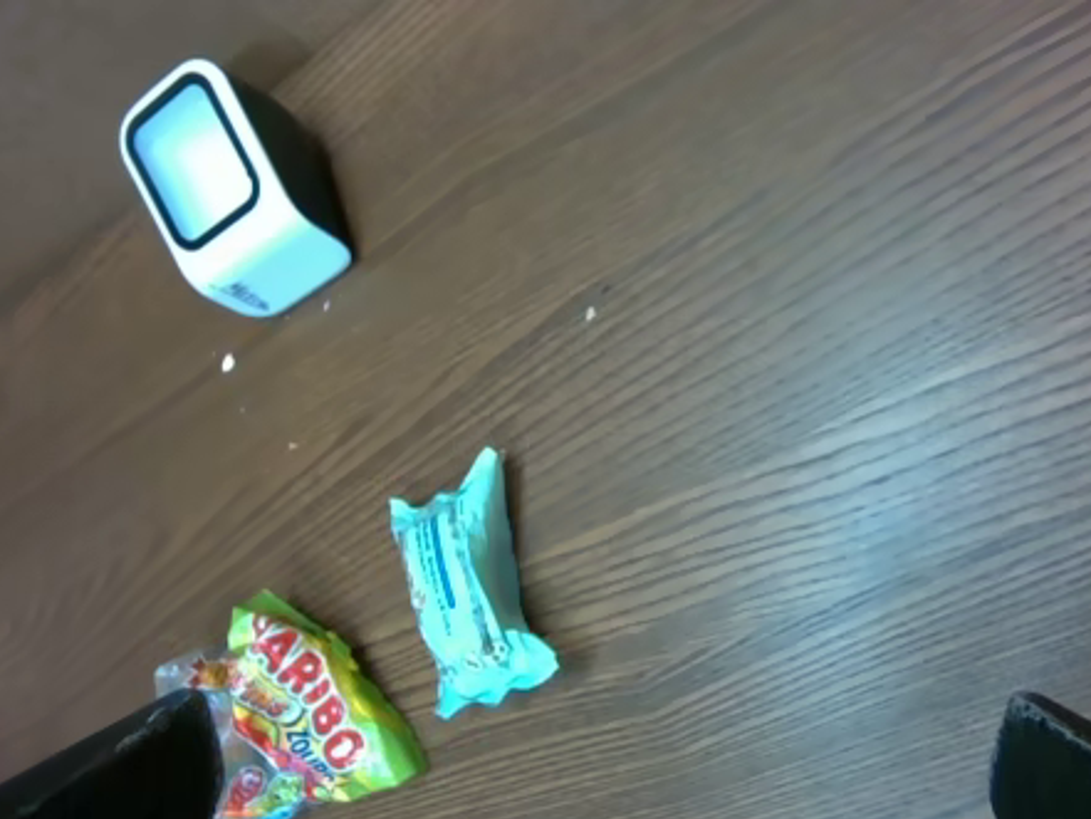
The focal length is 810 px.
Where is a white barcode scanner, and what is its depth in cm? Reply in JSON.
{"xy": [226, 164], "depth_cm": 45.3}
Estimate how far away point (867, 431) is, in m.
0.354
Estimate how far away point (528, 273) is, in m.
0.442
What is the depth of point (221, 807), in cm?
42.8
